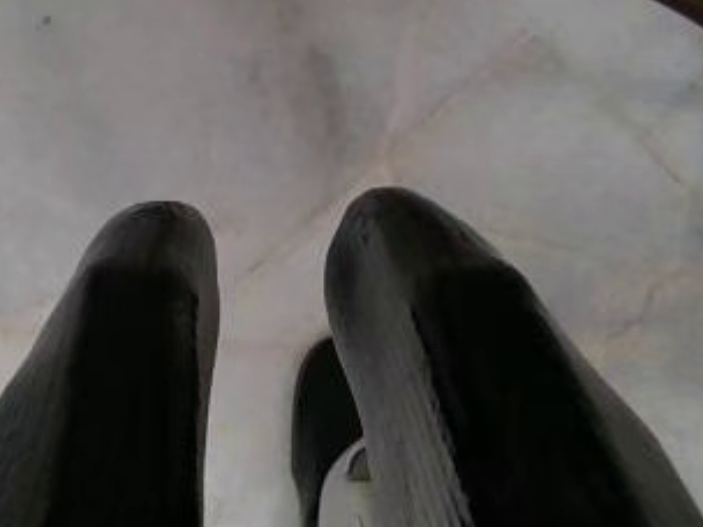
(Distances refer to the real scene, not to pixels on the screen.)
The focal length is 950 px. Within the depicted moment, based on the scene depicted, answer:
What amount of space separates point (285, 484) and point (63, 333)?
1.973ft

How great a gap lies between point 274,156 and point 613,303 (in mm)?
253

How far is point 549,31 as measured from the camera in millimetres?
687

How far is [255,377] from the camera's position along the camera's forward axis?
66.0 centimetres

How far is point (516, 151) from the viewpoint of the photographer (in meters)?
0.683

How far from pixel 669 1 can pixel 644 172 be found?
13.8 centimetres

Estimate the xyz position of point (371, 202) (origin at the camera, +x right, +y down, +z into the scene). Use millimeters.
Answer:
(2, -6, 98)

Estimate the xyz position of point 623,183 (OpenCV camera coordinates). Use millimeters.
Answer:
(186, -57, 688)

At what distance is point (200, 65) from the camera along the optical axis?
2.178 ft

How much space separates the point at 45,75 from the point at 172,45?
0.313ft

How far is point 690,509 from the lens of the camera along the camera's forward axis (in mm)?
74

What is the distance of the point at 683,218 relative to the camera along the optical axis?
2.267 feet

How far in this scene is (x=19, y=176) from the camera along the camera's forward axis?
2.130 ft

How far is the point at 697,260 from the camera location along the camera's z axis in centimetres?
69.0

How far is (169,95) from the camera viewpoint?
0.661 metres

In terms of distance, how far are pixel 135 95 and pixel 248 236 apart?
130mm

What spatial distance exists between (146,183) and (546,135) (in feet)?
0.931

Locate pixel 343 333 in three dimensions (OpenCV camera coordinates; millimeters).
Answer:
(-1, 7, 97)
